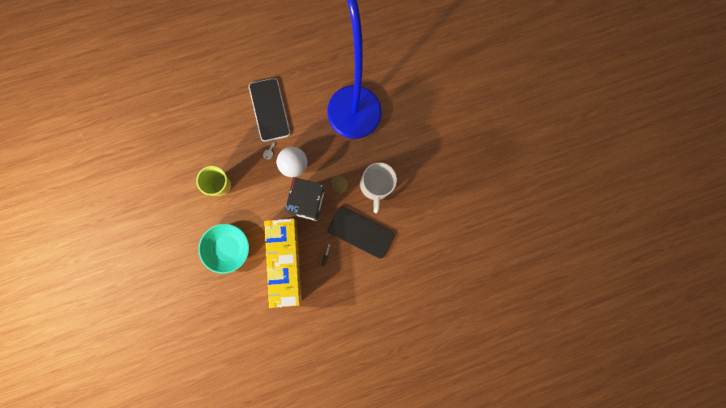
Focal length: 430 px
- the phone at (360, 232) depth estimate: 42.5 inches.
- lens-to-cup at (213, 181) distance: 42.1 inches.
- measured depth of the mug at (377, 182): 43.3 inches.
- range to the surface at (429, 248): 43.2 inches.
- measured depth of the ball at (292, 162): 40.1 inches.
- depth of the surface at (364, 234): 42.6 inches.
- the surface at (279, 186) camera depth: 42.7 inches.
